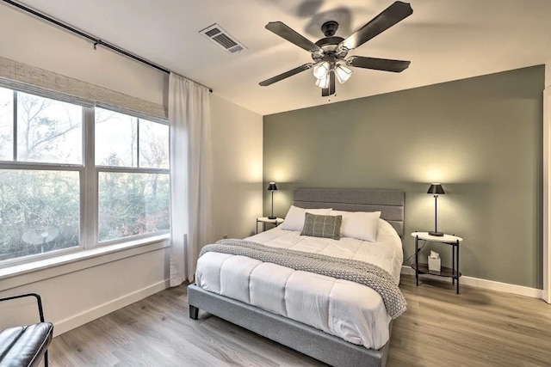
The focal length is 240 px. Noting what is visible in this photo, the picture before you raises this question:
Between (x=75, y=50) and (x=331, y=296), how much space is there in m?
3.14

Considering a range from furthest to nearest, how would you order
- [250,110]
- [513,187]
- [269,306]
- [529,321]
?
1. [250,110]
2. [513,187]
3. [529,321]
4. [269,306]

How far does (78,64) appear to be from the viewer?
2.25m

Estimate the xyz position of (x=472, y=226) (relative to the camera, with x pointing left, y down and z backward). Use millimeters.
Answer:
(-2589, 567, -3096)

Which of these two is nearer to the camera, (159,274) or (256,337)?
(256,337)

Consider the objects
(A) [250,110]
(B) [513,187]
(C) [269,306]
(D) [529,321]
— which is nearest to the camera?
(C) [269,306]

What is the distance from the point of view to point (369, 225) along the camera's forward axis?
3.08 m

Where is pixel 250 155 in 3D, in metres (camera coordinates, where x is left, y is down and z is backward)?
(0.48, -0.55, -4.57)

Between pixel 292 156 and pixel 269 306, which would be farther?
pixel 292 156

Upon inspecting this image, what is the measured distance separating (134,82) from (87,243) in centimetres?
183

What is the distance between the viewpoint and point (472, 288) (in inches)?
119

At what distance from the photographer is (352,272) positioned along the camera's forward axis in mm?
1779

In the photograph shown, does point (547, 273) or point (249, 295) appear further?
point (547, 273)

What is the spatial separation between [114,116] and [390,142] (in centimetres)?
371

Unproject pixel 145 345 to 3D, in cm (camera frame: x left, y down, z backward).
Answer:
(110, 136, -198)

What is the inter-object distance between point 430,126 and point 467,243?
1.66 meters

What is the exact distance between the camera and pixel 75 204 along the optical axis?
2.32m

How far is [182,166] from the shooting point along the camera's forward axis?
10.2 ft

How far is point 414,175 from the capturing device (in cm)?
345

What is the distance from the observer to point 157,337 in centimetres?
208

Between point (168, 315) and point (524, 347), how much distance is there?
125 inches

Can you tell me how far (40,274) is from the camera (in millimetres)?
1973

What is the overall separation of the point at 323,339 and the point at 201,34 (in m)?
2.76
